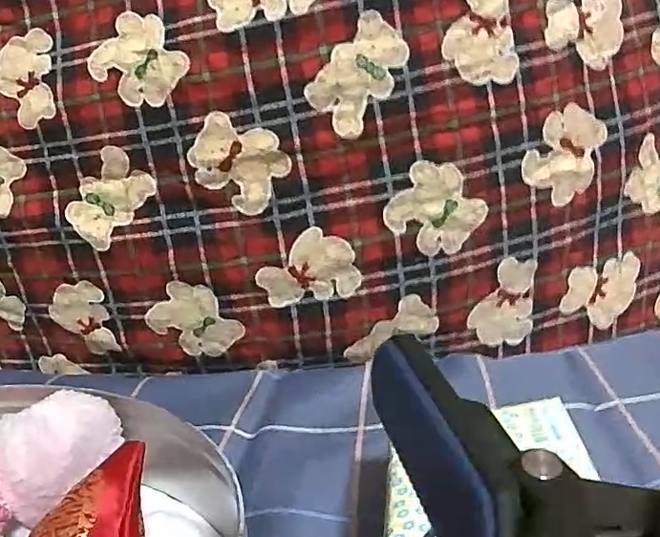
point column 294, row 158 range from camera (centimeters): 41
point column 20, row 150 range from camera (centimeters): 41
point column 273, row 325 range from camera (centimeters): 46
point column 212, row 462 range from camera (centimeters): 24
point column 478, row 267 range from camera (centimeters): 45
